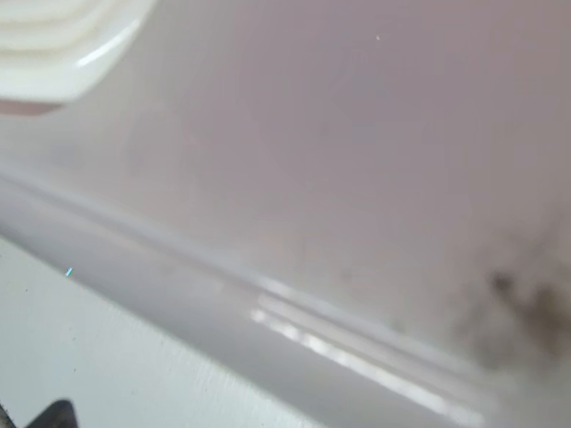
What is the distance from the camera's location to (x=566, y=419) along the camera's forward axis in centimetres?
12.5

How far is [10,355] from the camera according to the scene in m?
0.277

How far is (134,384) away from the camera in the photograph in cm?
22.8

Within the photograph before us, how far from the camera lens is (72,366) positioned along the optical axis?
0.249m

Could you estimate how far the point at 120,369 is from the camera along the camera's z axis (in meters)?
0.233

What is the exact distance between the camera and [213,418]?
20.5cm

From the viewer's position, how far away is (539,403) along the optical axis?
0.416 ft

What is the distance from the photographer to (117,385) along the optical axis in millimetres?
233

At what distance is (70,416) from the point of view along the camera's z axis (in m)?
0.099
